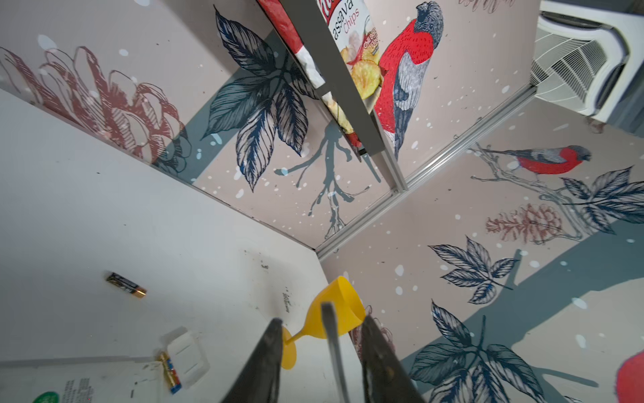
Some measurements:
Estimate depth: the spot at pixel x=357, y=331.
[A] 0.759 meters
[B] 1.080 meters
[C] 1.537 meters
A
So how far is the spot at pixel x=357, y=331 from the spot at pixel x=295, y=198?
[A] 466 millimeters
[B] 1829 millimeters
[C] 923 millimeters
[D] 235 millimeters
A
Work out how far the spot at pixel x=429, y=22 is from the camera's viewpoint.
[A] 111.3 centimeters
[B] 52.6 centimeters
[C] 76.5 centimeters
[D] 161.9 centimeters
B
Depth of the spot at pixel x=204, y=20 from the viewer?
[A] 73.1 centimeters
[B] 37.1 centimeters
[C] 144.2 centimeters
B
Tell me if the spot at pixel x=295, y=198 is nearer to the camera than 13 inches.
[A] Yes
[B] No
B
